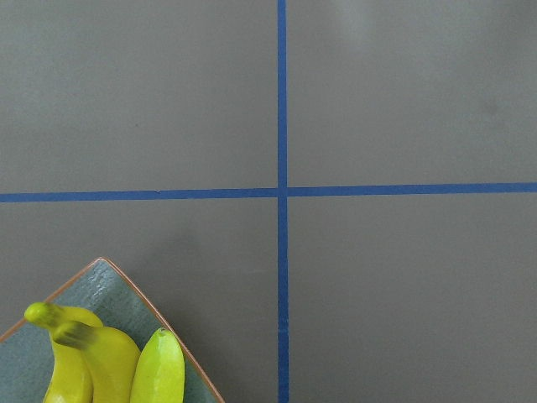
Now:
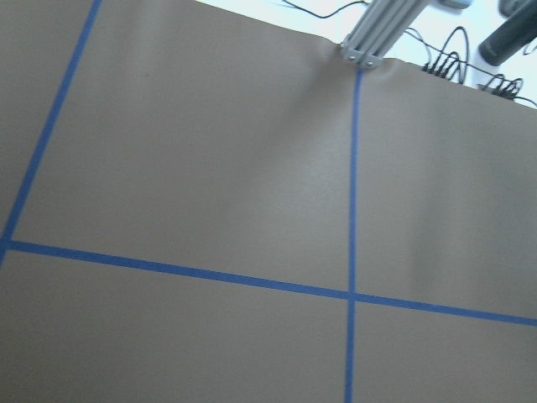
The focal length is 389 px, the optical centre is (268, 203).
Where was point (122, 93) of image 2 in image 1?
[342, 19]
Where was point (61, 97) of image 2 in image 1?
[286, 41]
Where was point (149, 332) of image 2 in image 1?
[449, 258]
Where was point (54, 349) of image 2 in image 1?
[359, 286]
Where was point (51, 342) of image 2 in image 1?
[354, 279]
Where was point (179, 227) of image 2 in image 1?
[446, 144]
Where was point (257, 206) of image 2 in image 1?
[528, 101]
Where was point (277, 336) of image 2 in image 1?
out of view
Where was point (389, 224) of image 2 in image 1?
out of view
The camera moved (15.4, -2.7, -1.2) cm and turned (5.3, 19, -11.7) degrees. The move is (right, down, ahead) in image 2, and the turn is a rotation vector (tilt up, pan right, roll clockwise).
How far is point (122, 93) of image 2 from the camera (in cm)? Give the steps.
Match in image 1: (342, 19)
Lens distortion: small
Without the rotation = (342, 19) rotated by (-5.3, -19, 11.7) degrees = (243, 69)
Parallax in x = 243 - 122 = 121 px
Pixels from centre = 243 - 268 = -25 px
Depth = (focal length * move right - pixels from centre * move ahead) / parallax = (389 * 15.4 - (-25) * (-1.2)) / 121 = (5990.6 - 30) / 121 = 5960.6 / 121 = 49.3 cm
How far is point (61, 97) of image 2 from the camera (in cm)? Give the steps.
Match in image 1: (286, 41)
Lens distortion: small
Without the rotation = (286, 41) rotated by (-5.3, -19, 11.7) degrees = (186, 72)
Parallax in x = 186 - 61 = 125 px
Pixels from centre = 186 - 268 = -82 px
Depth = (focal length * move right - pixels from centre * move ahead) / parallax = (389 * 15.4 - (-82) * (-1.2)) / 125 = (5990.6 - 98.4) / 125 = 5892.2 / 125 = 47.1 cm
